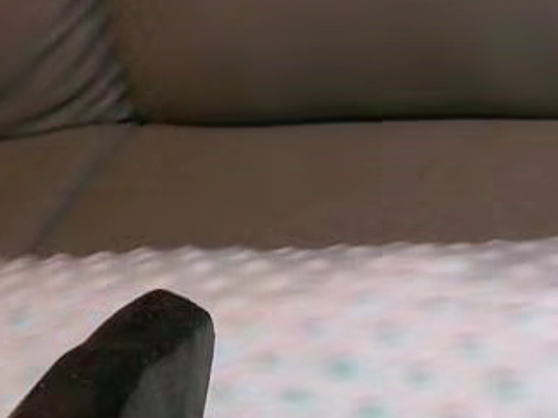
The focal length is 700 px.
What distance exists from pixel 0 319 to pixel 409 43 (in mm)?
304

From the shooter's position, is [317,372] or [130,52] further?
[130,52]

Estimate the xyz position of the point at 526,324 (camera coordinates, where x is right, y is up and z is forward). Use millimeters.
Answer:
(80, -37, 215)

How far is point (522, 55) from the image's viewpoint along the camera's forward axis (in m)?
0.442

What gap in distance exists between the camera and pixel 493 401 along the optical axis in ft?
0.636

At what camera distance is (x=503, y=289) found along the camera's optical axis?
23.1cm

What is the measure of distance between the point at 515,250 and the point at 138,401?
0.691 ft

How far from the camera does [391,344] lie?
21.9 cm

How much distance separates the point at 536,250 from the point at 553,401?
0.254 feet

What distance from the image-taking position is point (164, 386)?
0.279 feet

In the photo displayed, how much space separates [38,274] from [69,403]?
0.279m

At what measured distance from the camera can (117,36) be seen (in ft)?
2.039

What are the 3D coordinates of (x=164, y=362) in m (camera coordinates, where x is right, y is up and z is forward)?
(-0.014, -0.019, 0.085)

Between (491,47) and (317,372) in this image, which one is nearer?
(317,372)

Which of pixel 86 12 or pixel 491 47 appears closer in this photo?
pixel 491 47

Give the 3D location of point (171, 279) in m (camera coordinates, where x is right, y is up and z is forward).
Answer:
(-0.043, -0.029, 0.293)

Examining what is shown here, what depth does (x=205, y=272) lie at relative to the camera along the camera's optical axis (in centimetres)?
29.2

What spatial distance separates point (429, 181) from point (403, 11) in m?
0.114

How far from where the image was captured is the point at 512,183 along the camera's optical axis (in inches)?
16.43

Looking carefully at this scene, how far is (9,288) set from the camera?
331 mm

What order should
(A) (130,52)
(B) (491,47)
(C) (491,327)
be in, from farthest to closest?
1. (A) (130,52)
2. (B) (491,47)
3. (C) (491,327)

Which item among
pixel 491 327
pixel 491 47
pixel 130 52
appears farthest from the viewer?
pixel 130 52
